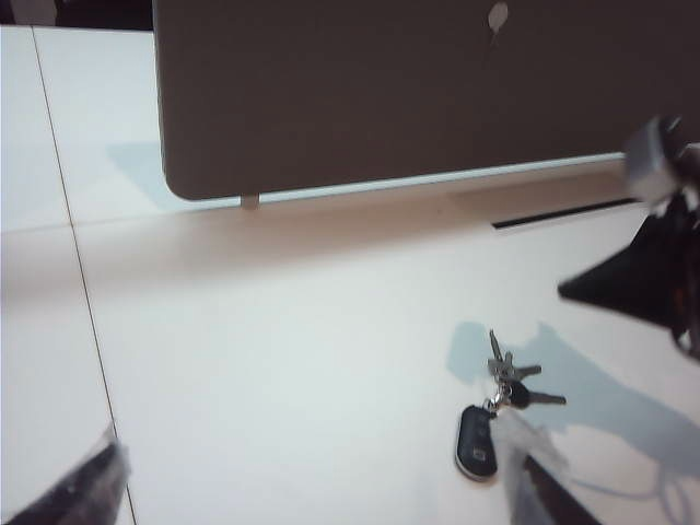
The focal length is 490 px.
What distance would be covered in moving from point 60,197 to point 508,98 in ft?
1.988

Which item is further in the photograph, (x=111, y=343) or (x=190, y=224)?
(x=190, y=224)

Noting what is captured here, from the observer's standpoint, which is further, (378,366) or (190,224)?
(190,224)

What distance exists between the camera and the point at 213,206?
63.0 cm

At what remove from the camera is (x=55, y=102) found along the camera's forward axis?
769mm

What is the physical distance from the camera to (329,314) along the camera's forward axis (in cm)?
51.5

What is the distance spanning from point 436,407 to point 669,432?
0.752ft

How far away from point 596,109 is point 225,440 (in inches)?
30.90

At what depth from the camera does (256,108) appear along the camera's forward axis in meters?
0.552

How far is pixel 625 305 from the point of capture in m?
0.349

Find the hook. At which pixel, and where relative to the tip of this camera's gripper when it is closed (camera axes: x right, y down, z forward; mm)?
[498, 16], offset (184, -349, 534)

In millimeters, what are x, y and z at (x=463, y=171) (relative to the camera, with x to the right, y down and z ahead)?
(163, -146, 781)

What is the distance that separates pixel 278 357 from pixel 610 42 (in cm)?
68.3

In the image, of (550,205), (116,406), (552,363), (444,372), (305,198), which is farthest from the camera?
(550,205)

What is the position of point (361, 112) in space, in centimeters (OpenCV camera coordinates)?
(0.3, -19.0, 62.1)

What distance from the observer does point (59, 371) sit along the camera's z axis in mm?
407

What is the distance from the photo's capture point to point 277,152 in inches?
23.62

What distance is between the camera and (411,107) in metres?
0.653
